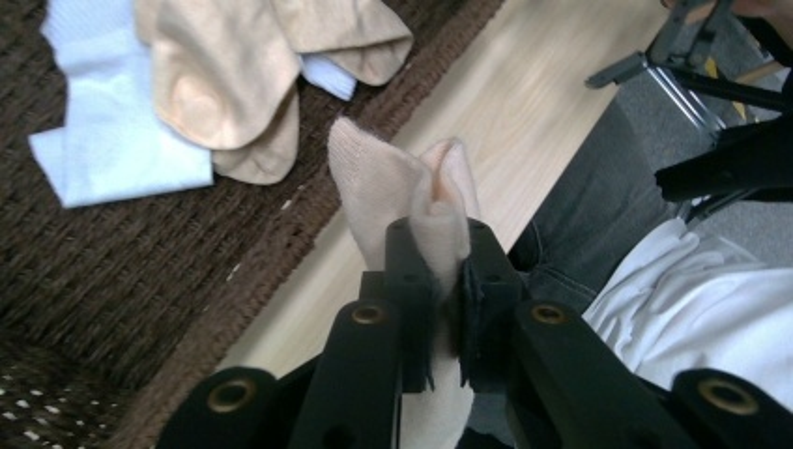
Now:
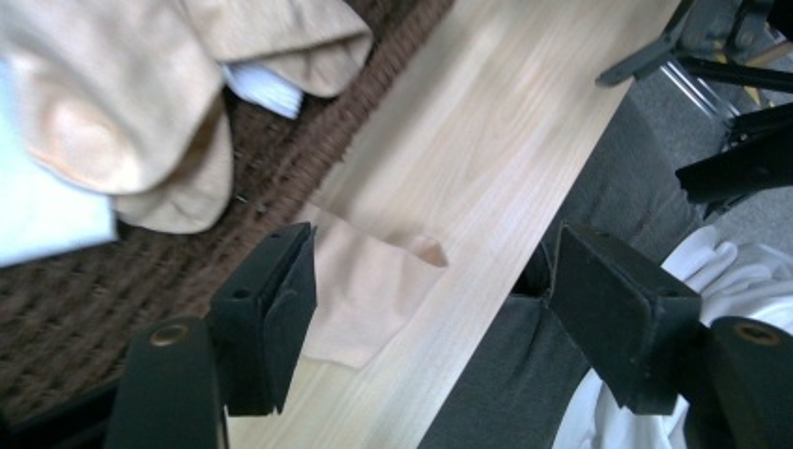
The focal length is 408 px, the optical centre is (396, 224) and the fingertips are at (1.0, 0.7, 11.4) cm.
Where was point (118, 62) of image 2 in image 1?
[235, 50]
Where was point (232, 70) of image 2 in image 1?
[304, 60]
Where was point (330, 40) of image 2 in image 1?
[382, 41]
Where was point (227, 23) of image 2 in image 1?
[304, 23]
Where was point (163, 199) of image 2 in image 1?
[247, 156]
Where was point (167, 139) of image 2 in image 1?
[262, 109]
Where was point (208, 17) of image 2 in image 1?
[290, 18]
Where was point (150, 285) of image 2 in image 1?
[231, 223]
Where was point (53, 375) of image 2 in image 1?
[160, 284]
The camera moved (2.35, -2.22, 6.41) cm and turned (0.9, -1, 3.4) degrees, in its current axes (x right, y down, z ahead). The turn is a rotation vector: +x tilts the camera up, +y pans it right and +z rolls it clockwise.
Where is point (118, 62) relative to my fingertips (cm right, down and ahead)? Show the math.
Same point in image 1: (235, 50)
Lens distortion: small
Without the rotation = (235, 50) rotated by (-0.9, 1, -3.4) degrees = (234, 68)
Parallax in x = 234 - 118 = 116 px
Pixels from centre = 234 - 396 = -162 px
Depth = (focal length · move right - pixels from centre · move ahead) / parallax = (408 · 2.35 - (-162) · 6.41) / 116 = (958.8 - (-1038.42)) / 116 = 1997.22 / 116 = 17.2 cm
Right of the camera ≈ -11.9 cm
Down from the camera ≈ -6.9 cm
From the fingertips = (right, down, depth) - fingertips = (-11.9, -6.9, 17.2) - (1.0, 0.7, 11.4) = (-12.9, -7.6, 5.8) cm
If I closed now, would that point be between the fingertips? no
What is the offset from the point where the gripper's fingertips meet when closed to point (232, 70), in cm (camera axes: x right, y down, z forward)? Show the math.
Same point in image 1: (304, 60)
Lens distortion: small
Without the rotation = (304, 60) rotated by (-0.9, 1, -3.4) degrees = (303, 73)
Parallax in x = 303 - 232 = 71 px
Pixels from centre = 303 - 396 = -93 px
Depth = (focal length · move right - pixels from centre · move ahead) / parallax = (408 · 2.35 - (-93) · 6.41) / 71 = (958.8 - (-596.13)) / 71 = 1554.93 / 71 = 21.9 cm
Right of the camera = (x - centre x) · depth / focal length = (232 - 396) · 21.9 / 408 = -8.8 cm
Down from the camera = (y - centre y) · depth / focal length = (70 - 224) · 21.9 / 408 = -8.3 cm
From the fingertips = (right, down, depth) - fingertips = (-8.8, -8.3, 21.9) - (1.0, 0.7, 11.4) = (-9.8, -9.0, 10.5) cm
If I closed now, would that point be between the fingertips? no
